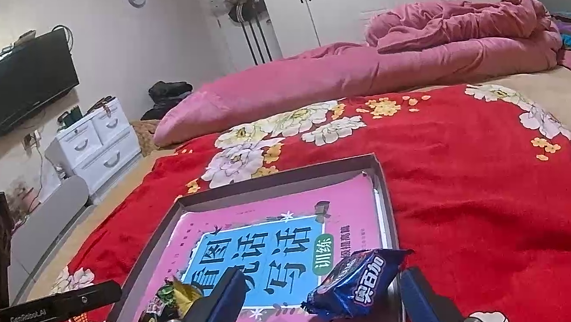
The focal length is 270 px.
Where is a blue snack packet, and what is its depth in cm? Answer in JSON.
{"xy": [358, 283], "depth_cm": 16.2}
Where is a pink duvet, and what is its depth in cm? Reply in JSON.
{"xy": [371, 70], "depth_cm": 60.3}
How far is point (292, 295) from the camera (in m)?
0.221
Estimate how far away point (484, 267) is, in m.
0.185
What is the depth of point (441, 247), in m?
0.213
